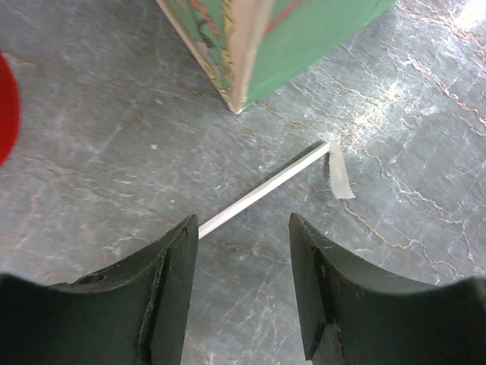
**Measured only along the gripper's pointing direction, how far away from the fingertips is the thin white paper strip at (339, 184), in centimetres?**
about 3.5 cm

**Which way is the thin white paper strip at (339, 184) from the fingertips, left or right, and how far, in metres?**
0.058 m to the right

